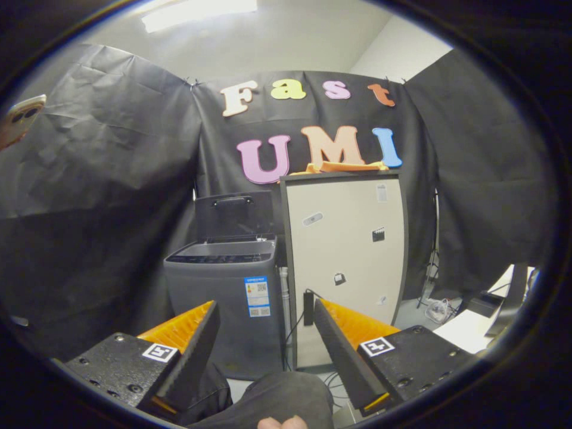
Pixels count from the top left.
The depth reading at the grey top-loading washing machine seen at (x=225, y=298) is 49.0 cm.
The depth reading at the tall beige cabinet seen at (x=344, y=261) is 51.6 cm.
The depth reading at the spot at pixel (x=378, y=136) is 100.0 cm.
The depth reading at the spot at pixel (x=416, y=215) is 102.9 cm.
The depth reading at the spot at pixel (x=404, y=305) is 113.0 cm.
